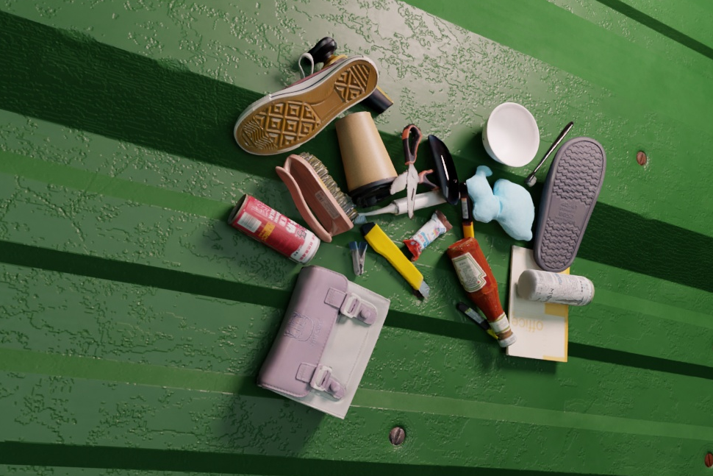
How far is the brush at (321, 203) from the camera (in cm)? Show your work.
Opposite edges: (289, 156), (344, 232)
Physical size across the view: about 14.8 cm
Size in the image = sqrt((344 - 289)^2 + (232 - 156)^2) = 94 px
Focal length: about 670 px
Distance = focal length * physical size / size in the image = 670 * 14.8 / 94 = 105.5 cm
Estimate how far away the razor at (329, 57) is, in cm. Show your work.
Opposite edges: (315, 43), (382, 113)
Physical size across the view: about 15.9 cm
Size in the image = sqrt((382 - 315)^2 + (113 - 43)^2) = 97 px
Distance = focal length * physical size / size in the image = 670 * 15.9 / 97 = 109.8 cm
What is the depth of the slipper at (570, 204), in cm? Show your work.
Opposite edges: (588, 137), (544, 270)
Physical size across the view: about 27.0 cm
Size in the image = sqrt((588 - 544)^2 + (270 - 137)^2) = 140 px
Distance = focal length * physical size / size in the image = 670 * 27.0 / 140 = 129.2 cm
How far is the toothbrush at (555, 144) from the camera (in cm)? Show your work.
Opposite edges: (569, 122), (527, 186)
Physical size across the view: about 15.2 cm
Size in the image = sqrt((569 - 527)^2 + (186 - 122)^2) = 77 px
Distance = focal length * physical size / size in the image = 670 * 15.2 / 77 = 132.3 cm
